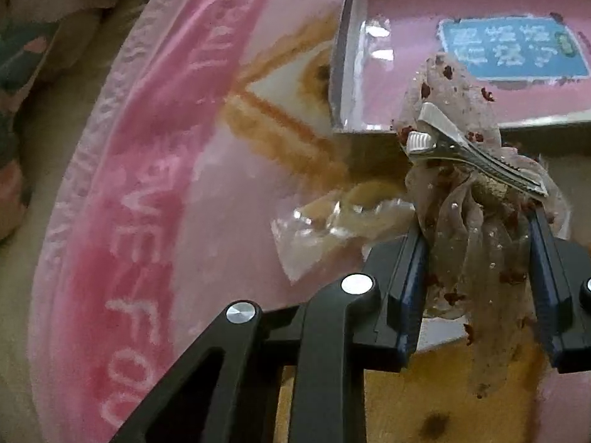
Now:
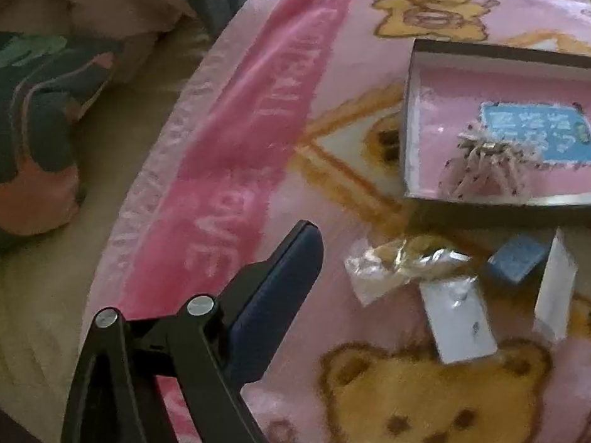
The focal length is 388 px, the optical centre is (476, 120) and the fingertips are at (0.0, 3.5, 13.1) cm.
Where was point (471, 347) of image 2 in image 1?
[433, 330]
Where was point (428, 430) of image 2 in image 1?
[387, 442]
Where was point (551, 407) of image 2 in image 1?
[551, 403]
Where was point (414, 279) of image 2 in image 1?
[353, 240]
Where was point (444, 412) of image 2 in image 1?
[406, 418]
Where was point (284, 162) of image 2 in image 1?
[213, 117]
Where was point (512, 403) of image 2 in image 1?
[496, 403]
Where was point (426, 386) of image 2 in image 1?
[379, 383]
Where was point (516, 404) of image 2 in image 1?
[502, 403]
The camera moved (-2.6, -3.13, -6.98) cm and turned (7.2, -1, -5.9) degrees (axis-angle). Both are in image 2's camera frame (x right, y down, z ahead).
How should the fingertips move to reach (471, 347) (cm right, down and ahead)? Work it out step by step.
Same point in image 1: (433, 330)
Lens distortion: too large to triangulate
Depth by eye: about 22.6 cm
Right of the camera: about -0.4 cm
Down from the camera: about 15.2 cm
Offset = (right, down, depth) - fingertips = (-0.4, 15.2, 22.6) - (0.0, 3.5, 13.1) = (-0.4, 11.7, 9.5) cm
Between the fingers? no
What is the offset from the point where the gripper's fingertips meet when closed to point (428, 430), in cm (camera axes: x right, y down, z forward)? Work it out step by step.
Same point in image 1: (387, 442)
Lens distortion: large, but it has little effect on this depth
With the camera's turn undone = (387, 442) rotated by (-7.2, 1, 5.9) degrees = (344, 520)
Parallax in y = 520 - 430 = 90 px
Pixels from centre = 520 - 120 = 400 px
Depth = (focal length * move down - pixels from centre * move ahead) / parallax = (388 * (-3.13) - 400 * (-6.98)) / 90 = (-1214.44 - (-2792)) / 90 = 1577.56 / 90 = 17.5 cm
Right of the camera: about -2.9 cm
Down from the camera: about 18.6 cm
Offset = (right, down, depth) - fingertips = (-2.9, 18.6, 17.5) - (0.0, 3.5, 13.1) = (-2.9, 15.1, 4.4) cm
Between the fingers? no
